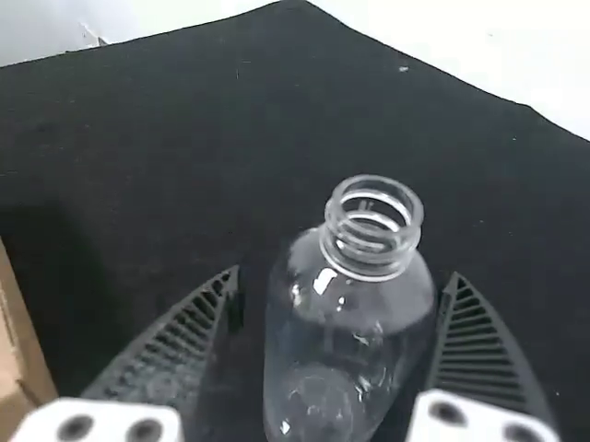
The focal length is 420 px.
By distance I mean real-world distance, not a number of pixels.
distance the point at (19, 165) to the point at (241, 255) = 6.9 in
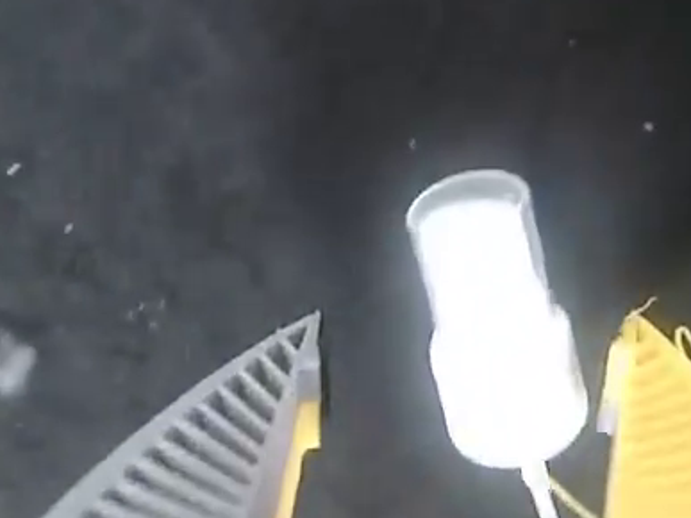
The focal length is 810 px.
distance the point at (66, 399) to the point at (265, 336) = 1.6 in
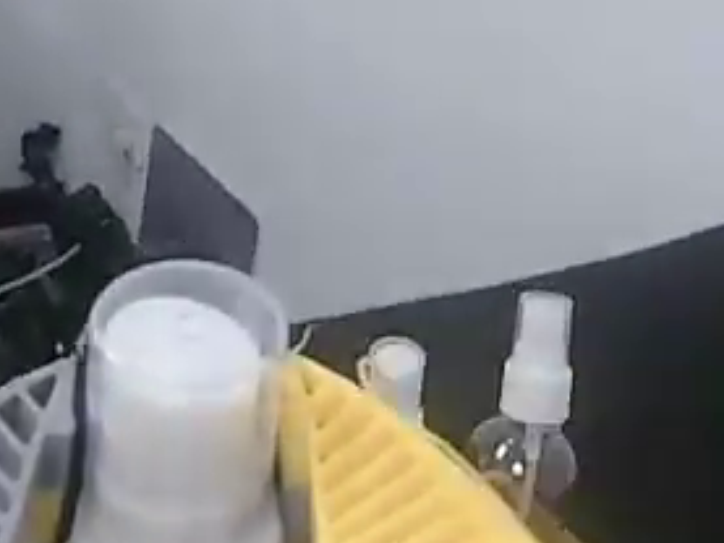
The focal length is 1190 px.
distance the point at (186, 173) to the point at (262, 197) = 6.5 in
